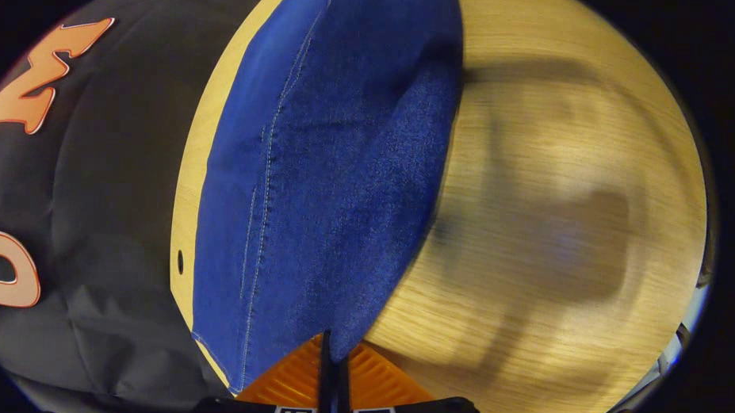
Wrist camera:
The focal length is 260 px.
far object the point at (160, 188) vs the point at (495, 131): the point at (160, 188)
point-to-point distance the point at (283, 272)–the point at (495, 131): 0.165 m
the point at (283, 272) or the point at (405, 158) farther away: the point at (283, 272)
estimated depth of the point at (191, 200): 0.389 m
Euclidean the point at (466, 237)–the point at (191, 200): 0.464 m
